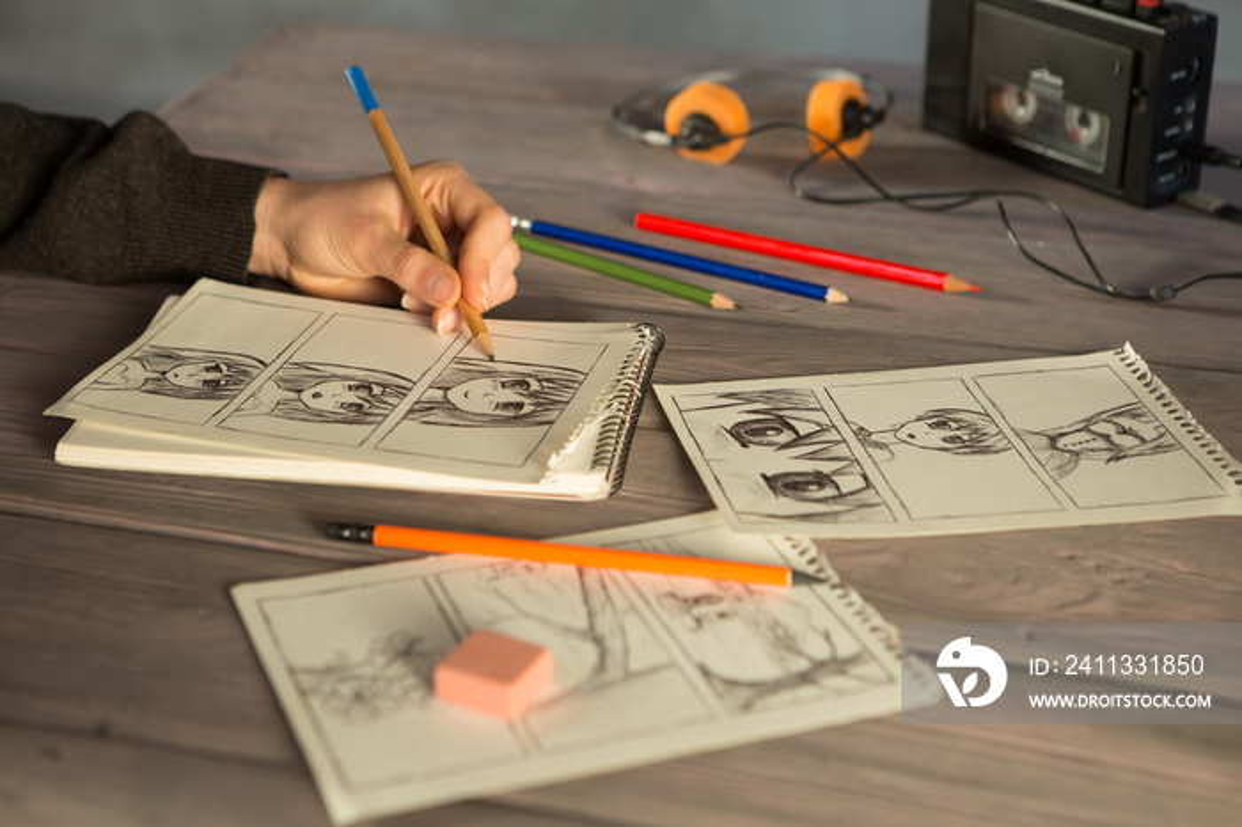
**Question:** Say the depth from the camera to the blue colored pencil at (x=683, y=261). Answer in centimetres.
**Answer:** 86.6 cm.

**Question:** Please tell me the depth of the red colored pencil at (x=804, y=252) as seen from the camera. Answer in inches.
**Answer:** 34.3 in.

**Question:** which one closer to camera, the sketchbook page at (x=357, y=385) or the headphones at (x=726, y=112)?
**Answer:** The sketchbook page.

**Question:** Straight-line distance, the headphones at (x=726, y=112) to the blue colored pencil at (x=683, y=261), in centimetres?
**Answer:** 15.1 cm.

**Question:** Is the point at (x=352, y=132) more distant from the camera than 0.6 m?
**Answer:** Yes.

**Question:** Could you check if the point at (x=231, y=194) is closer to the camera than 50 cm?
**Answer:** No.

